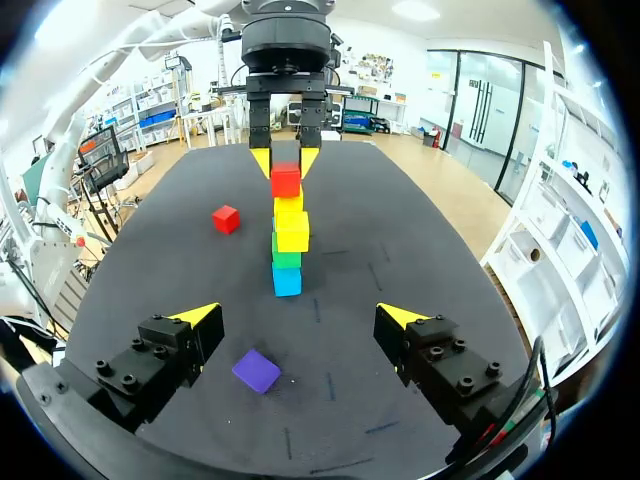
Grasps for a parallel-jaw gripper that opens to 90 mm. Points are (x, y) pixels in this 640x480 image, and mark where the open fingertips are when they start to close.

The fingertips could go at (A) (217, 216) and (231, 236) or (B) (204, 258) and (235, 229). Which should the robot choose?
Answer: A

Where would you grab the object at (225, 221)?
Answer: [[212, 236], [242, 212]]

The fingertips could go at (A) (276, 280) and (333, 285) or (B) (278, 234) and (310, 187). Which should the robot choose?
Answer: B

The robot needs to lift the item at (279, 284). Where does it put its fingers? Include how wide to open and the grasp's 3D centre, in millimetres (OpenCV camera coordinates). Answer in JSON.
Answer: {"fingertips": [[255, 190], [321, 190]], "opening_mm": 74, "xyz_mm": [-21, -48, 231]}

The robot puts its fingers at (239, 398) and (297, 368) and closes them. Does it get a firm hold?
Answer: Yes

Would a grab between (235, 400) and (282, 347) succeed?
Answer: Yes

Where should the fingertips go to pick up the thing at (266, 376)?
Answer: [[239, 357], [284, 392]]

